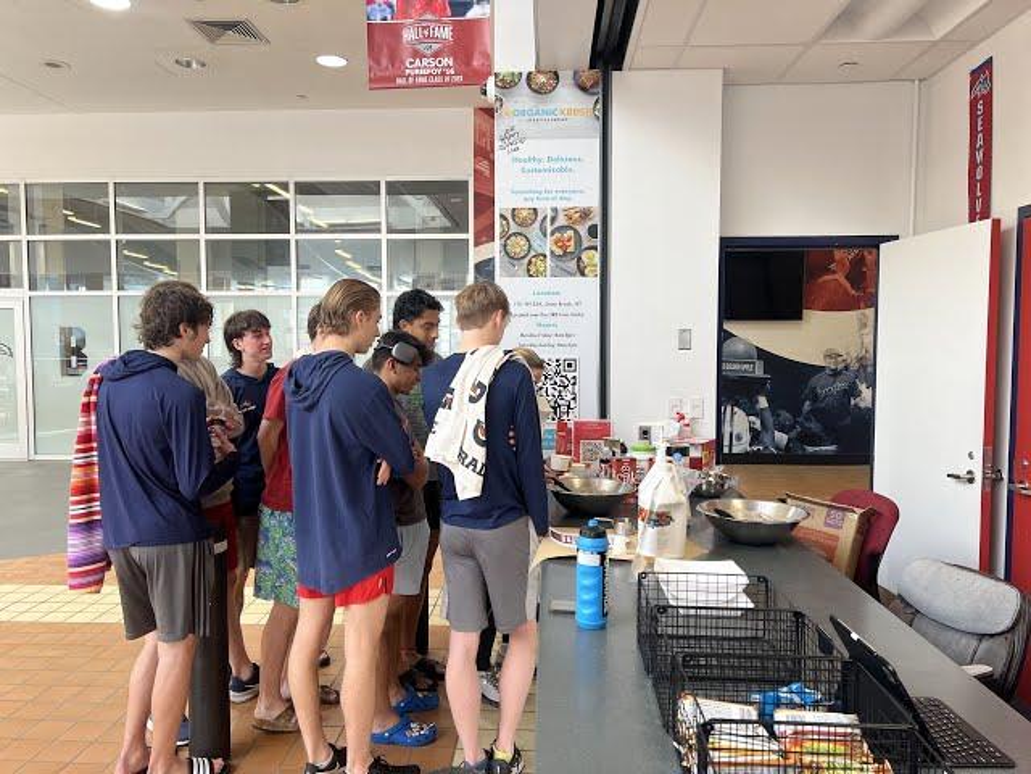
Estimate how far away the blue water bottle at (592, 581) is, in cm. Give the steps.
Edge pixels: (592, 519), (590, 630)
Physical span ≈ 26.7 cm
Apparent span = √((592 − 590)² + (630 − 519)²) = 111 px
Focal length ≈ 740 px
Depth = focal length × physical span ÷ apparent span = 740 × 26.7 ÷ 111 = 178.0 cm
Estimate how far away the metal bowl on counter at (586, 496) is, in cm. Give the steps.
Edge pixels: (549, 486), (632, 492)
Physical span ≈ 32.3 cm
Apparent span = √((632 − 549)² + (492 − 486)²) = 83 px
Depth = focal length × physical span ÷ apparent span = 740 × 32.3 ÷ 83 = 288.0 cm
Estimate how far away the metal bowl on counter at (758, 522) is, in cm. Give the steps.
Edge pixels: (697, 509), (807, 516)
Physical span ≈ 37.3 cm
Apparent span = √((807 − 697)² + (516 − 509)²) = 110 px
Depth = focal length × physical span ÷ apparent span = 740 × 37.3 ÷ 110 = 250.9 cm
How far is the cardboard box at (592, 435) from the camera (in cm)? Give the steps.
Edge pixels: (590, 419), (590, 461)
Physical span ≈ 21.6 cm
Apparent span = 461 − 419 = 42 px
Depth = focal length × physical span ÷ apparent span = 740 × 21.6 ÷ 42 = 380.6 cm
